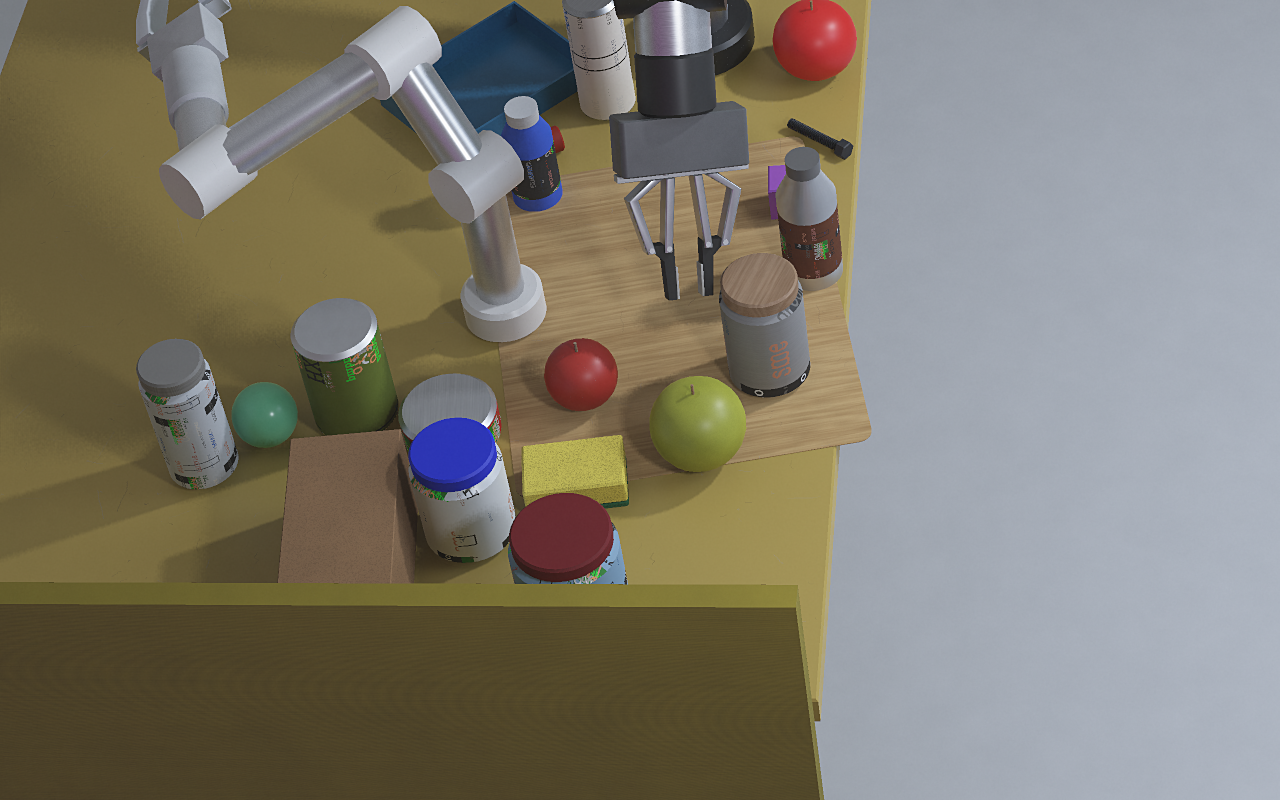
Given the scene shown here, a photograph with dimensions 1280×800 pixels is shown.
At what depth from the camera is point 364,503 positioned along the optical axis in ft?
7.660

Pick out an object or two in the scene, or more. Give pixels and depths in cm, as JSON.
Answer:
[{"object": "bolt", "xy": [823, 139], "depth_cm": 267.5}, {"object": "bottle", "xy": [532, 155], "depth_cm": 262.0}]

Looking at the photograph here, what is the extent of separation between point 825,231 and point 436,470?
1.391 ft

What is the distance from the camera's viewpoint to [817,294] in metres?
2.556

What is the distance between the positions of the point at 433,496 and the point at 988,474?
1.069 meters

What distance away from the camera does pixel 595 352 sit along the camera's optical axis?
2.463 metres

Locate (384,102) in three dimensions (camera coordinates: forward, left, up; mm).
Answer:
(2787, 245, 286)

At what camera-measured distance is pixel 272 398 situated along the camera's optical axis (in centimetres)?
247.4

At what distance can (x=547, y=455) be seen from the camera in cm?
242.3

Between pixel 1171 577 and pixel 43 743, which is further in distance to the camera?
pixel 1171 577

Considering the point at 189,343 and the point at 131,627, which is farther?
the point at 189,343

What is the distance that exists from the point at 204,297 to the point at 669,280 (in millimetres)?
475

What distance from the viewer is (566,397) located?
2.461m

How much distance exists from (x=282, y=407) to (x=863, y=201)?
1260mm

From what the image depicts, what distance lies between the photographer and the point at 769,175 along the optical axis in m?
2.613

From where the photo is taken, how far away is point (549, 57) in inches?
110.71

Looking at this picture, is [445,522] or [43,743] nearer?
[43,743]

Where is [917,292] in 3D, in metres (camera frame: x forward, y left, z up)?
(3.451, -0.330, 0.128)
